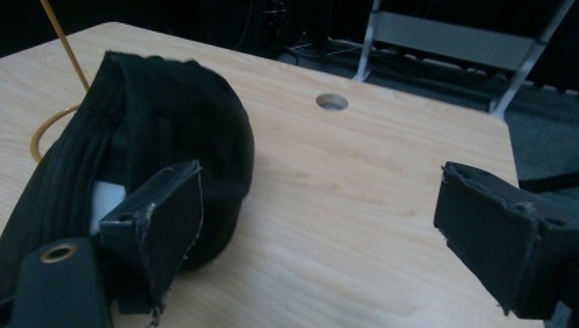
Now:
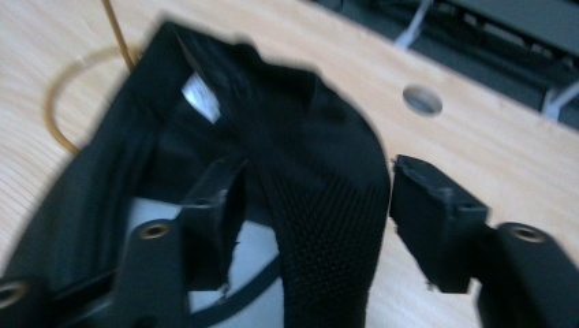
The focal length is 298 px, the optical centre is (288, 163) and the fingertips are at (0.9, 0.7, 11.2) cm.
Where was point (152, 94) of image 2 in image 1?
[105, 108]
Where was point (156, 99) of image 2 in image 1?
[108, 110]
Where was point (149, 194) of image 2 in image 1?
[108, 178]
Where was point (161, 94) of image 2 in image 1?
[112, 107]
